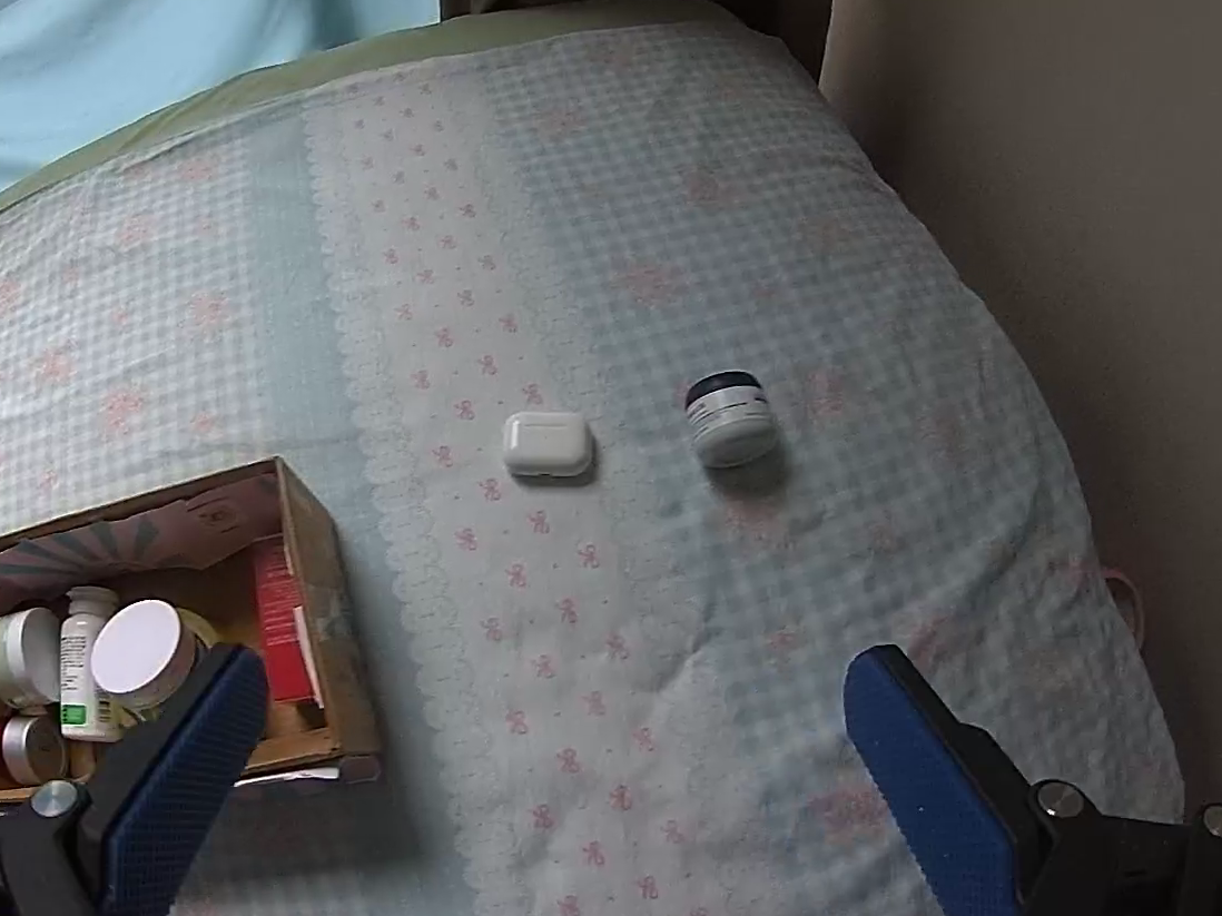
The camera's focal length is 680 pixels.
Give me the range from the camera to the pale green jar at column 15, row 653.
around 13.2 inches
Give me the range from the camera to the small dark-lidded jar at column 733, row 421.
around 16.0 inches
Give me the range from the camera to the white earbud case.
around 17.4 inches
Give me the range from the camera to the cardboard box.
around 13.4 inches
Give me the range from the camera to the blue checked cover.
around 15.5 inches
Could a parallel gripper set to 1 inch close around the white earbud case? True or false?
false
